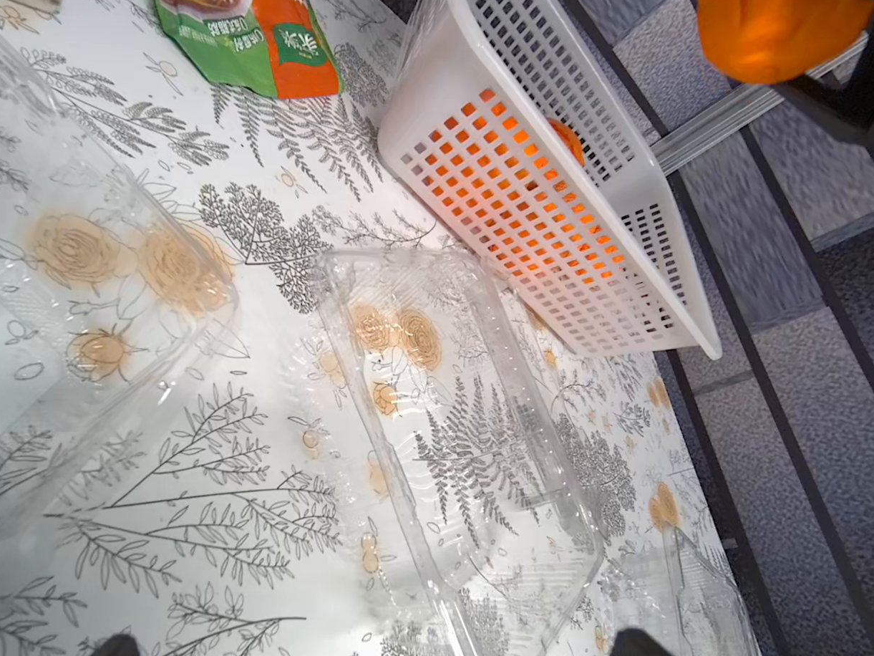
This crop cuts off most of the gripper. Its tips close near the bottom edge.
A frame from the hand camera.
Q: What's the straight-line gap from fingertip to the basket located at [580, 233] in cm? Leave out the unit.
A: 30.9
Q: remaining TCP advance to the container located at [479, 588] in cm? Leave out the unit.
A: 12.4
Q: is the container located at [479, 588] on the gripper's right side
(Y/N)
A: Y
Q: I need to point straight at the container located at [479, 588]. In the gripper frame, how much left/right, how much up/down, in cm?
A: right: 6.0 / down: 12.6
